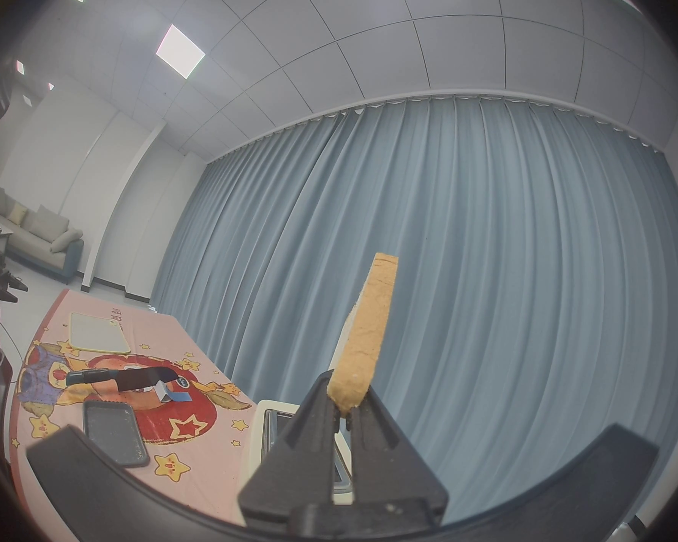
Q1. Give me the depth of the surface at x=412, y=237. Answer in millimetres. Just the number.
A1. 938

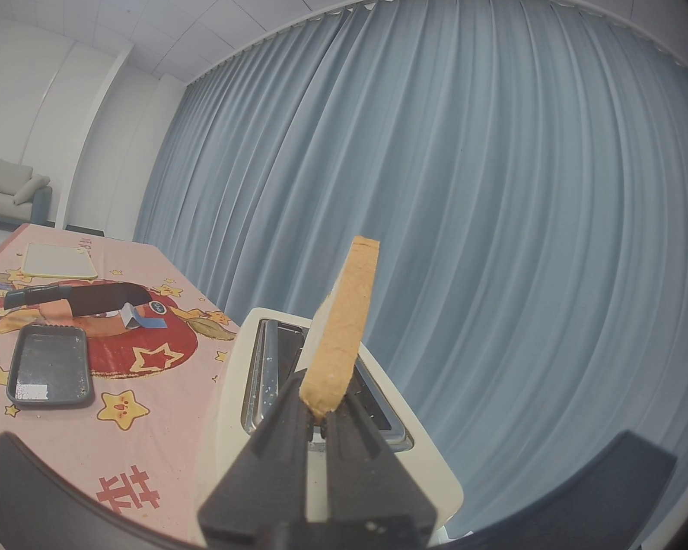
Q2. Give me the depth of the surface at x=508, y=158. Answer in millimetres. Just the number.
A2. 665

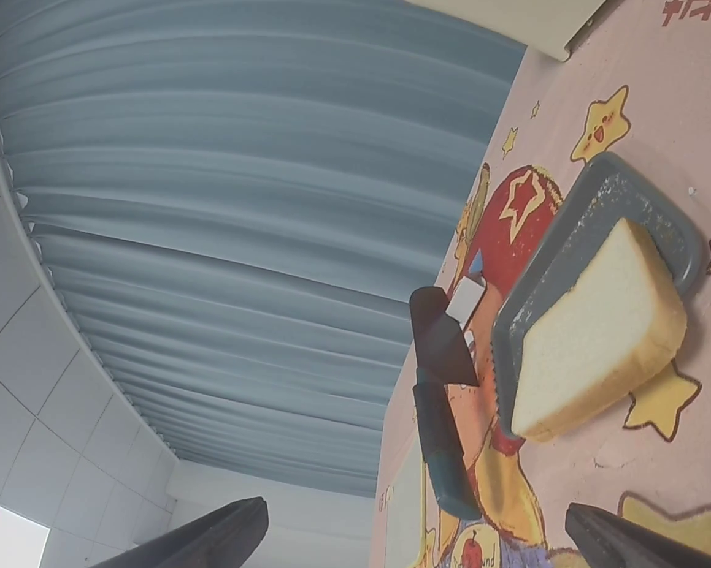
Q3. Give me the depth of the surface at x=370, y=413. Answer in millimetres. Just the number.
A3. 1901

